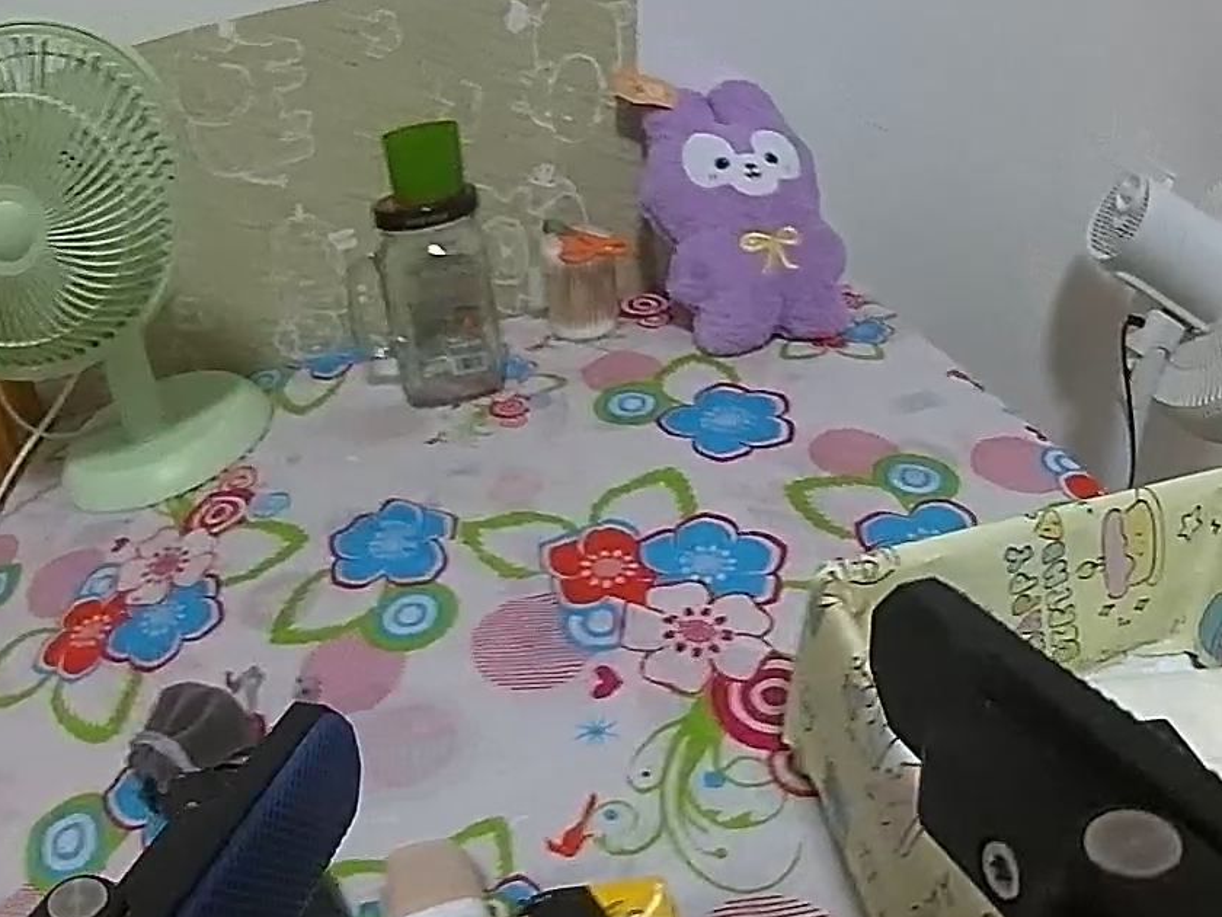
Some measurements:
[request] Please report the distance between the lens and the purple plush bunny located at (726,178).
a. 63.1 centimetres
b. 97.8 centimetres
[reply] a
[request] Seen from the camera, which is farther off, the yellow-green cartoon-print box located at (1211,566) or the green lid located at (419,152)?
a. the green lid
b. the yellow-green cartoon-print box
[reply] a
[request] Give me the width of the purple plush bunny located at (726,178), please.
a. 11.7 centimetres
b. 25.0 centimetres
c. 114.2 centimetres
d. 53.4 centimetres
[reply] a
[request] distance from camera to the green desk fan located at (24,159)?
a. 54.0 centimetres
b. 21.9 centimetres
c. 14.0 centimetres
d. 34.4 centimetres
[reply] d
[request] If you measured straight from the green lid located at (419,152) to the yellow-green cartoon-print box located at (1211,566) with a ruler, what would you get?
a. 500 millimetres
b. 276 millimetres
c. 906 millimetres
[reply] a
